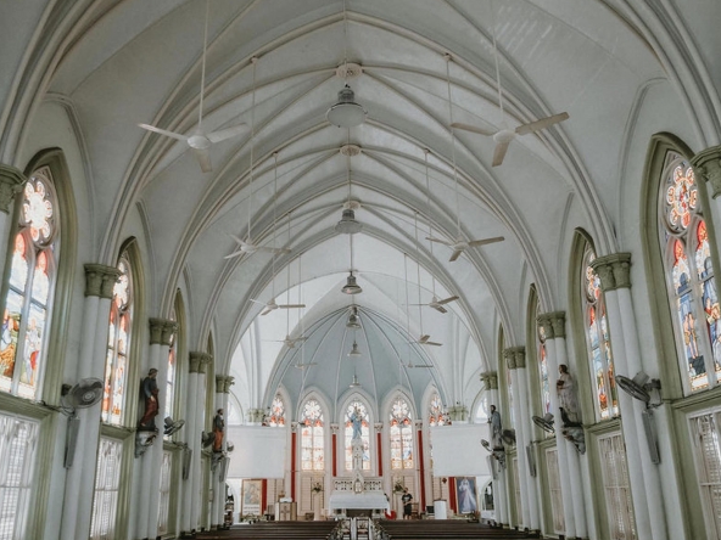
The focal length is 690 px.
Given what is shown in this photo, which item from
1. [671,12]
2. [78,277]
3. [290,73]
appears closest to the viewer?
[671,12]

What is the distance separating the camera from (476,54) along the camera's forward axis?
1483 centimetres

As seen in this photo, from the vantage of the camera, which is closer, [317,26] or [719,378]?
[719,378]

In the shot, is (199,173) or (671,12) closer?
(671,12)

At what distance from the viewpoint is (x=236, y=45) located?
14544mm

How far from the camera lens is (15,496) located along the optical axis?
11200 mm

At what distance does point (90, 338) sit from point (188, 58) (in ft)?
19.5

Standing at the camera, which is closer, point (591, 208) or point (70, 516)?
point (70, 516)

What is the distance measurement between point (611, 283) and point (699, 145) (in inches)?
171

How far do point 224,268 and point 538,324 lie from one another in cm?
986

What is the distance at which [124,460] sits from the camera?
622 inches

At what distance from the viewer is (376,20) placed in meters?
14.9

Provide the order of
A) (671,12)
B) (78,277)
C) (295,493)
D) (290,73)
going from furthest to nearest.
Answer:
(295,493)
(290,73)
(78,277)
(671,12)

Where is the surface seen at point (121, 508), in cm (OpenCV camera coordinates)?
(-548, 549, 1546)

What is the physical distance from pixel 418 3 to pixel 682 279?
295 inches

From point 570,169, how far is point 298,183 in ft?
30.4

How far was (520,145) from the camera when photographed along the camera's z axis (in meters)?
17.2

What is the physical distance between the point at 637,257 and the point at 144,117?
10386mm

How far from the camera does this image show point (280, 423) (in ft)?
126

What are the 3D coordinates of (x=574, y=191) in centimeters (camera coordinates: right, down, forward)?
(463, -170, 1517)

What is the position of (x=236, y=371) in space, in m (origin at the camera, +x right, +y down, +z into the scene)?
(-6.94, 5.71, 38.22)

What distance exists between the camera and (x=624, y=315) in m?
14.1

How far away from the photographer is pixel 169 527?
19.3 m
